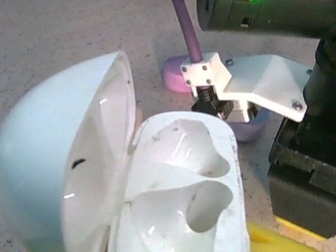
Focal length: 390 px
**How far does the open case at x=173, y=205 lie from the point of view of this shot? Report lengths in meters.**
approximately 0.063 m

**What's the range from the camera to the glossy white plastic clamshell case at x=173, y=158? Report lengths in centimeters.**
approximately 7.7 cm

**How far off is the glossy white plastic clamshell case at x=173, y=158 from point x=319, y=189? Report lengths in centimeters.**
approximately 17.4 cm

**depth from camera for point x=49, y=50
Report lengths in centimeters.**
approximately 45.4 cm

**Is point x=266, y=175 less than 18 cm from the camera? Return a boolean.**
false

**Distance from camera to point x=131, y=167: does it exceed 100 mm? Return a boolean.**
false

